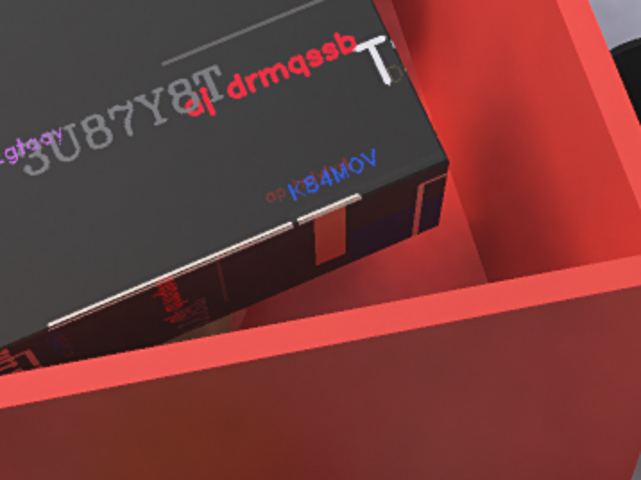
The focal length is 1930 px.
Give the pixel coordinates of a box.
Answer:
(126, 145)

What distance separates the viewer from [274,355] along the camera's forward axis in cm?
49.1

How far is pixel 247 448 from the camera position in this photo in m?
0.528

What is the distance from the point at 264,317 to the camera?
69.6cm

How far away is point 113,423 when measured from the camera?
50.0cm
